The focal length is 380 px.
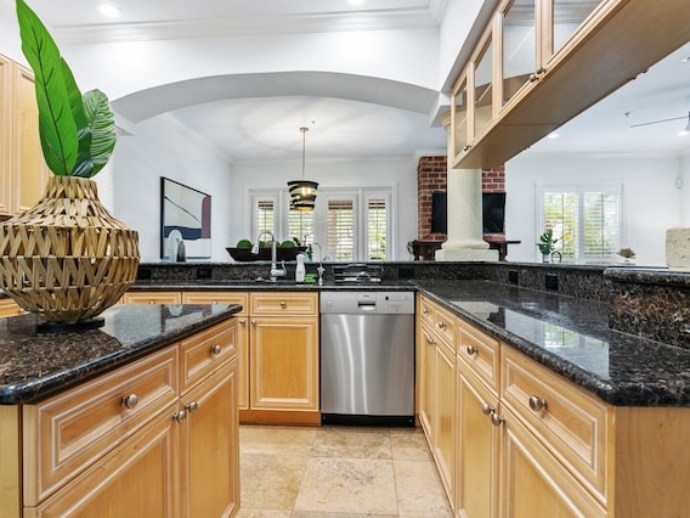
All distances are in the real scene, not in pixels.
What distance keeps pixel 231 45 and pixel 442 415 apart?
278 centimetres

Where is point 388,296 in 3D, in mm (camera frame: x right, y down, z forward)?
(264, 228, 2370)

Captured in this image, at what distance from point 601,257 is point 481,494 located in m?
6.35

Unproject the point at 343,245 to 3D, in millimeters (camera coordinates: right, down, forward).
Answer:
(-36, -239, 6559)

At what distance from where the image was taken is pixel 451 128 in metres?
2.66

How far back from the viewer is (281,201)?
6.64 meters

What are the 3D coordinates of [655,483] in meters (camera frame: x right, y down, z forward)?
(0.44, 0.32, 0.56)

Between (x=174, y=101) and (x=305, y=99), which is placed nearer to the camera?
(x=174, y=101)

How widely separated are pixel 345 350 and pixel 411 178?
15.2 ft

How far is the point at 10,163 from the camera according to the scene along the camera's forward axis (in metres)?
2.32

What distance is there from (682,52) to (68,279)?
4378mm

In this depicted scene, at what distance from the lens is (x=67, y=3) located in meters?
2.48

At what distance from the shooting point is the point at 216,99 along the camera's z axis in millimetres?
3172

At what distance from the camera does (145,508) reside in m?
0.84

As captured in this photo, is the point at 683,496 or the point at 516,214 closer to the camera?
the point at 683,496

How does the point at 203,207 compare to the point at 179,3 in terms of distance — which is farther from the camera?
the point at 203,207

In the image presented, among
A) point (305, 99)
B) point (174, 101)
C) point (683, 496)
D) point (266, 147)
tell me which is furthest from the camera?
point (266, 147)

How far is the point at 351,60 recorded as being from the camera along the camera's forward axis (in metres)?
2.71

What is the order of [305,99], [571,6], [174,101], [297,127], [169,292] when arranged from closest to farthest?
1. [571,6]
2. [169,292]
3. [174,101]
4. [305,99]
5. [297,127]

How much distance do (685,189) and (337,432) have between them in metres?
6.88

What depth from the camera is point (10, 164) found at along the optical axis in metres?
2.32

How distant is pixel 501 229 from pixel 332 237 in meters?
2.67

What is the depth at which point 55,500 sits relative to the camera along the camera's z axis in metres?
0.58
